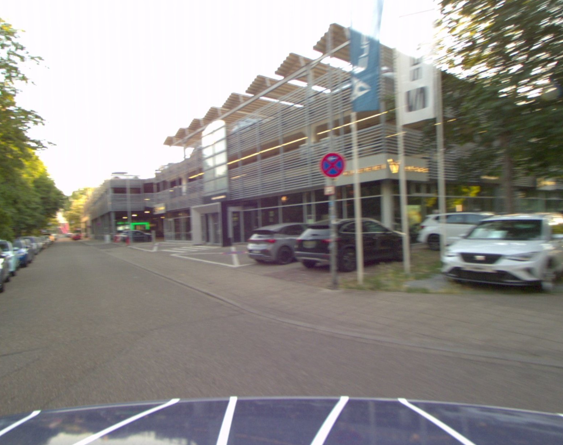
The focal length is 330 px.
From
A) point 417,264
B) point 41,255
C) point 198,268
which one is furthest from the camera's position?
point 41,255

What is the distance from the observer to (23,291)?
897 cm

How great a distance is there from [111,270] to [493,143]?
15656mm

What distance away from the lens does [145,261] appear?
17.7m

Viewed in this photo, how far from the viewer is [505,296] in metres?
7.29

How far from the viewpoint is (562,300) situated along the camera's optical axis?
699 centimetres

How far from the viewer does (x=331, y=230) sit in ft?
34.1

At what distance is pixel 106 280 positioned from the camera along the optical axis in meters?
10.9

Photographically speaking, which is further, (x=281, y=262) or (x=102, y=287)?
(x=281, y=262)

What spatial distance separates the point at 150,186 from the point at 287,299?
1875 inches

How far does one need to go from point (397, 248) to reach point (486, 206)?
13697 millimetres

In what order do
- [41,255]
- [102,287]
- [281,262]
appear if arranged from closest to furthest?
[102,287] < [281,262] < [41,255]

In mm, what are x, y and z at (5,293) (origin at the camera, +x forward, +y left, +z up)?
(8840, 8473, -2163)

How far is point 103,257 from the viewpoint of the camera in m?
21.8

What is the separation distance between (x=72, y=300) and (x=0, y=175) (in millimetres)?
7963

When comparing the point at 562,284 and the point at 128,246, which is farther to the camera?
the point at 128,246

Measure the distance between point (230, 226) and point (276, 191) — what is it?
6.89m

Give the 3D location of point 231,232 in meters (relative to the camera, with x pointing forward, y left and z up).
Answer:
(23.07, 3.73, -0.74)

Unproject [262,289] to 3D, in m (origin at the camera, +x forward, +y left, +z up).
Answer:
(8.70, 0.58, -1.80)

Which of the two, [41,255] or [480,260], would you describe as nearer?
[480,260]

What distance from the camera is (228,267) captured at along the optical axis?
13.3 m

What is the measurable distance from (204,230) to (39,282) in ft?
50.6

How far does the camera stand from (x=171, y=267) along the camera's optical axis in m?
14.4
